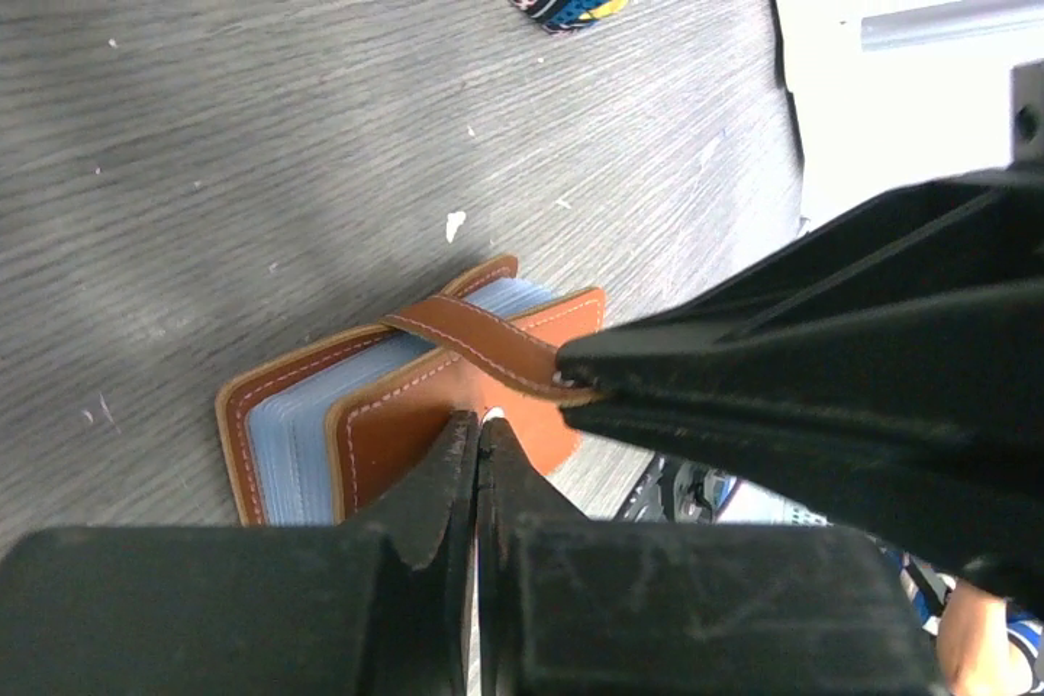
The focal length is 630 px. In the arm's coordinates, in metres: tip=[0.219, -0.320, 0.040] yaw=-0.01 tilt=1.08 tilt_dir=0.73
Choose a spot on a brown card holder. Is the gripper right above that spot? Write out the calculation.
Brown card holder: pixel (487, 370)
Going straight down, the gripper lands at: (374, 402)
Error right in the image ≈ -0.006 m, ignoring height (the point only appears right of the landing spot because of the viewpoint)
Error up in the image ≈ 0.017 m
Image right, in the arm's axes = (cos(yaw), sin(yaw)) = (cos(-0.01), sin(-0.01)) = (1.000, -0.010)
Image up, in the arm's axes = (-sin(yaw), cos(yaw)) = (0.010, 1.000)
Move = error right × image right + error up × image up = -0.006 × (1.000, -0.010) + 0.017 × (0.010, 1.000) = (-0.006, 0.017) m
New position = tip + move = (0.219, -0.320) + (-0.006, 0.017) = (0.213, -0.303) m
Length of the move = √((-0.006)² + 0.017²) = 0.018 m
Lined up (within 0.02 m)? 0.018 < 0.02, so yes
